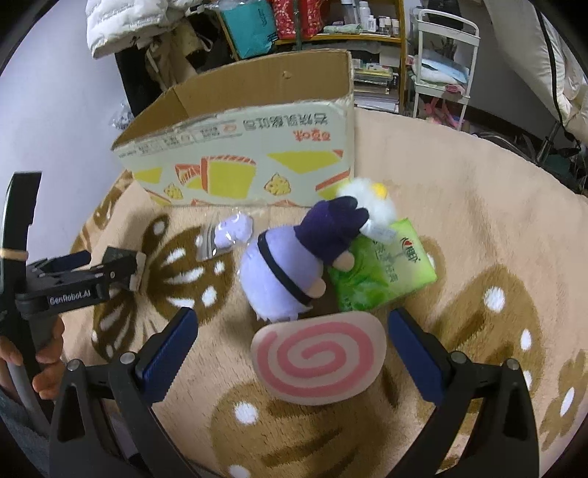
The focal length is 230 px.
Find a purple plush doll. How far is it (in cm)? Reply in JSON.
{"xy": [290, 265], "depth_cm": 14.3}
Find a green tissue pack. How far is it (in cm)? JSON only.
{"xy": [382, 270], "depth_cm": 14.8}
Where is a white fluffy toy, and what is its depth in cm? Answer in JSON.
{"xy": [369, 200], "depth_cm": 16.2}
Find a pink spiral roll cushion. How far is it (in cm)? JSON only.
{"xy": [318, 361], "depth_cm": 11.3}
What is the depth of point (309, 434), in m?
0.13
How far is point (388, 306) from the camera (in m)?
0.16
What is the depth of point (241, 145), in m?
0.16
